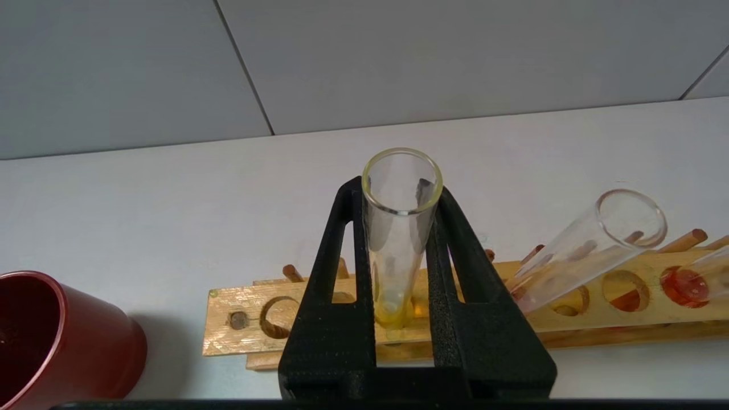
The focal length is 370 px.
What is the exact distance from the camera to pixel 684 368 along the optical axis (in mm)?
243

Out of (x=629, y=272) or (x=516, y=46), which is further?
(x=516, y=46)

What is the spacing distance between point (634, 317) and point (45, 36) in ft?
1.386

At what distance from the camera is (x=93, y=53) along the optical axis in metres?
0.284

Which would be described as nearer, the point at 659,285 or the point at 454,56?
the point at 659,285

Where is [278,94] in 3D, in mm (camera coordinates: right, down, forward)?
(-74, -96, 329)

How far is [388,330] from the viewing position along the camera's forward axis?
179mm

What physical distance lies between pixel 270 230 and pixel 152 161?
160mm

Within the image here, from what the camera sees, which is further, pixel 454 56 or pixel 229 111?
pixel 229 111

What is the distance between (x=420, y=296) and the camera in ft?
0.623

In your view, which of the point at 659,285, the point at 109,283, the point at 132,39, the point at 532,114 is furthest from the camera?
the point at 532,114

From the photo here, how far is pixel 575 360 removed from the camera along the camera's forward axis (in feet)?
0.824

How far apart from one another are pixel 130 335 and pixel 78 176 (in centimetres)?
21.4

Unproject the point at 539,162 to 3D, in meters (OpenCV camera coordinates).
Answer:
(0.164, -0.037, 0.335)

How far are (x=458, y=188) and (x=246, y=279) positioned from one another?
19.8 centimetres

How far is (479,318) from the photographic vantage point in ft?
0.251

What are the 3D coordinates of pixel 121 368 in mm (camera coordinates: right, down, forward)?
(-159, 110, 242)

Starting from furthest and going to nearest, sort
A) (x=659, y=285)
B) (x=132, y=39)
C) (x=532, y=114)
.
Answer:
1. (x=532, y=114)
2. (x=132, y=39)
3. (x=659, y=285)

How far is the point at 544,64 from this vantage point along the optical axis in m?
0.311

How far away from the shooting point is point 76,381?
0.207m

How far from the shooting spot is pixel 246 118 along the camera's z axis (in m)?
0.354

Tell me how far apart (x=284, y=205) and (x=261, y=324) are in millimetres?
156

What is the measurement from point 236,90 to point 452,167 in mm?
207
